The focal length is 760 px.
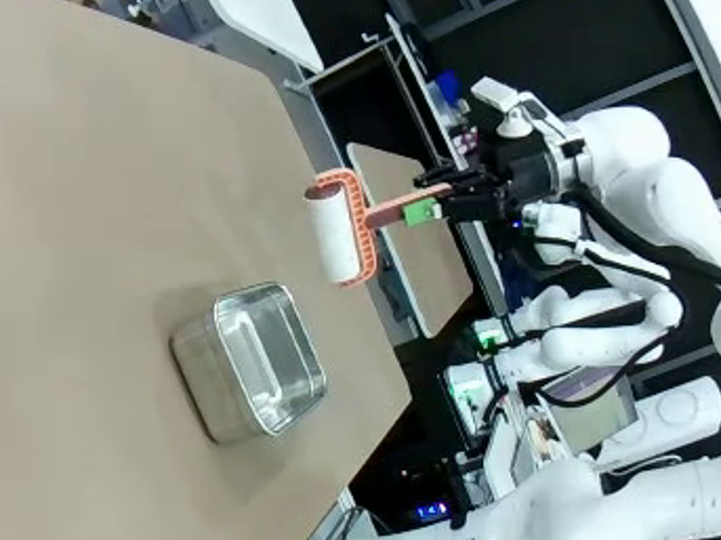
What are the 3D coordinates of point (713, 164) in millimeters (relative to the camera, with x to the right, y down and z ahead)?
(1963, -614, 3920)

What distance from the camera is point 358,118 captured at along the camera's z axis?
433.3 centimetres

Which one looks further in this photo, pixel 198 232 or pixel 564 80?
pixel 564 80

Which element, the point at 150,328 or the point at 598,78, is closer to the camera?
the point at 150,328

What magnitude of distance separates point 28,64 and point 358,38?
3853 millimetres

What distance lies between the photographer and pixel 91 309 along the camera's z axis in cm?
54.1

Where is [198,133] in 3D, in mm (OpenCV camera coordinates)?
(-185, -162, 867)

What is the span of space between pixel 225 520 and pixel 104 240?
0.250 m

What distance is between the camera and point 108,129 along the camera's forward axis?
676 mm

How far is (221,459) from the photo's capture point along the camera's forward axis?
2.050ft

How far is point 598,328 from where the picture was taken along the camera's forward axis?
8.060 ft

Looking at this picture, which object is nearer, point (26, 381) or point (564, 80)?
point (26, 381)

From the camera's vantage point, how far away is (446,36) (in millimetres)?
4122

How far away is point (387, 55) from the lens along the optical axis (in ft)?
13.486

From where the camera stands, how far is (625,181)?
0.834m

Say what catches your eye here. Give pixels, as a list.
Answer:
- pan (249, 362)

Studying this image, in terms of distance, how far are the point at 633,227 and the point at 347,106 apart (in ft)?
11.924

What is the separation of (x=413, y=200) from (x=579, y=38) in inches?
139.06
